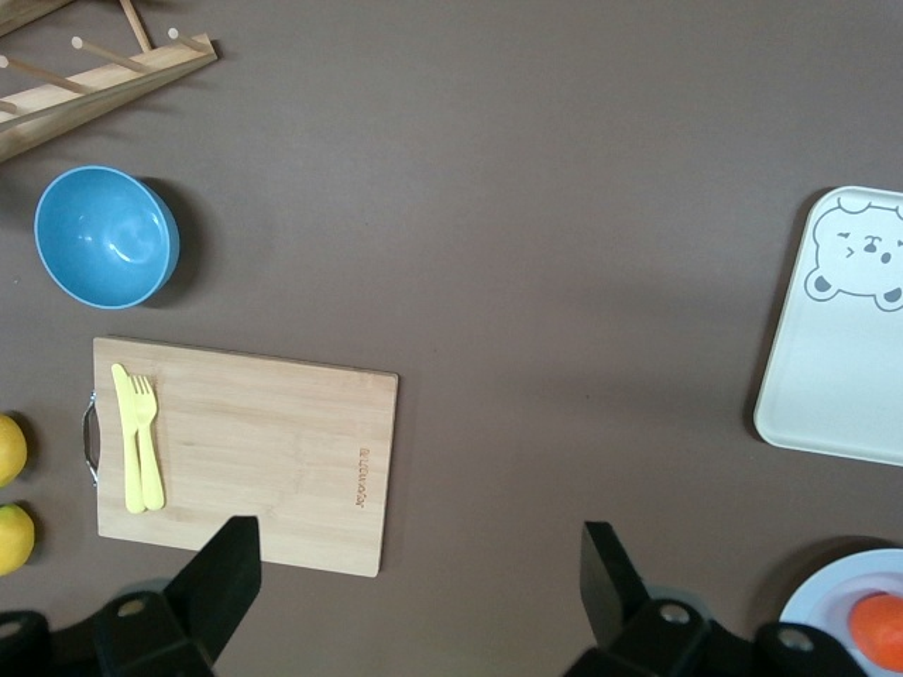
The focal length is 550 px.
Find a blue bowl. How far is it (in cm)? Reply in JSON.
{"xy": [105, 232], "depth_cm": 55.3}
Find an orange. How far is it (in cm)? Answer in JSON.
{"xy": [876, 617], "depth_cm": 57.9}
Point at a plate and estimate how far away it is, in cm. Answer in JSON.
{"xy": [823, 602], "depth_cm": 60.0}
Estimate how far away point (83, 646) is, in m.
0.101
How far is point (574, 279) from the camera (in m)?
0.556
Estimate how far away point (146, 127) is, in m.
0.547
